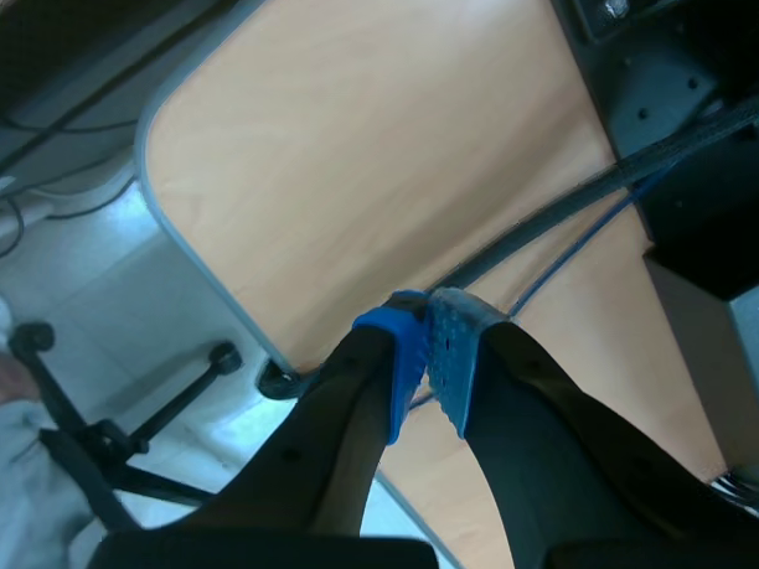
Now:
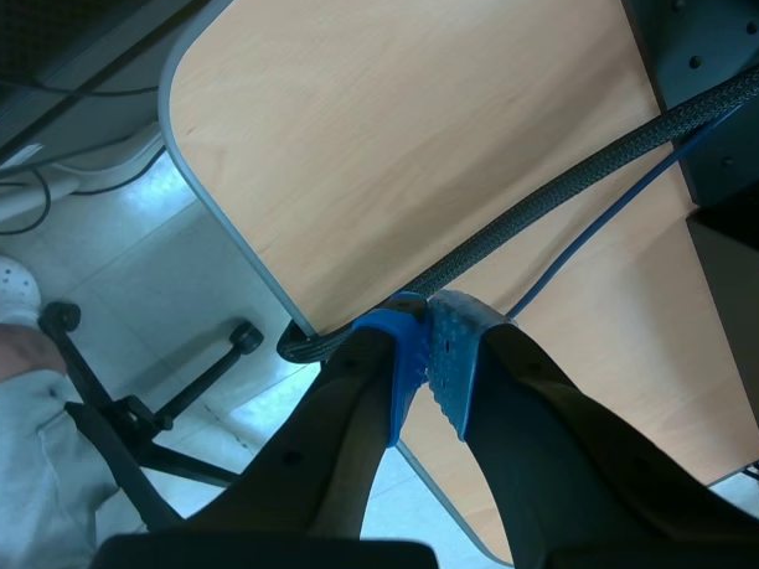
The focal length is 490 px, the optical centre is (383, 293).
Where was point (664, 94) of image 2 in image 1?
[617, 143]
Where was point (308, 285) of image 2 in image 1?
[285, 324]
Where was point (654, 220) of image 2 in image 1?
[613, 256]
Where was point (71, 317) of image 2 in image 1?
[42, 338]
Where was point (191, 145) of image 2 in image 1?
[168, 194]
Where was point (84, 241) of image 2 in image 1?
[59, 264]
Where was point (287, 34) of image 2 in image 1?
[260, 89]
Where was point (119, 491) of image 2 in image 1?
[94, 520]
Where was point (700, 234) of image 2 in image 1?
[656, 270]
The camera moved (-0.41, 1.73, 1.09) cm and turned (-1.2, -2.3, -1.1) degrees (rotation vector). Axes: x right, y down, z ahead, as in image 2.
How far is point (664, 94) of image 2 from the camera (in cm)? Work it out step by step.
In image 1: (617, 143)
Lens distortion: small
With the camera's turn undone = (617, 143) rotated by (1.2, 2.3, 1.1) degrees = (646, 133)
Shift in y = 133 − 94 = 39 px
Pixels from centre = 133 − 293 = -160 px
Depth = (focal length × move down − pixels from centre × move ahead) / shift = (490 × 1.73 − (-160) × 1.09) / 39 = (847.7 − (-174.4)) / 39 = 1022.1 / 39 = 26.2 cm
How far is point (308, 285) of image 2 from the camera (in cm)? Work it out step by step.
In image 1: (285, 324)
Lens distortion: small
With the camera's turn undone = (285, 324) rotated by (1.2, 2.3, 1.1) degrees = (305, 312)
Shift in y = 312 − 285 = 27 px
Pixels from centre = 312 − 293 = 19 px
Depth = (focal length × move down − pixels from centre × move ahead) / shift = (490 × 1.73 − 19 × 1.09) / 27 = (847.7 − 20.71) / 27 = 826.99 / 27 = 30.6 cm
